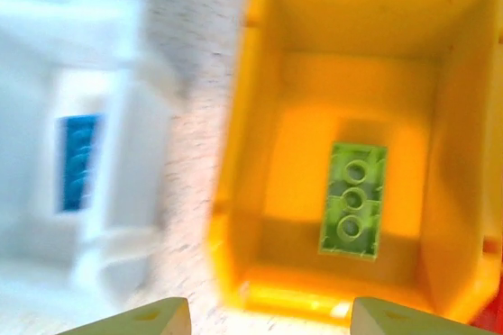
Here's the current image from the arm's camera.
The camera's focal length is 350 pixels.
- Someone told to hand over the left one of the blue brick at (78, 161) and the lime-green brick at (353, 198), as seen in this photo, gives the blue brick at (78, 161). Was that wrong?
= no
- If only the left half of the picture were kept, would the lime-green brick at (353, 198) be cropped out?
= yes
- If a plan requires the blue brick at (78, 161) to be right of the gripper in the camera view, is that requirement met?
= no
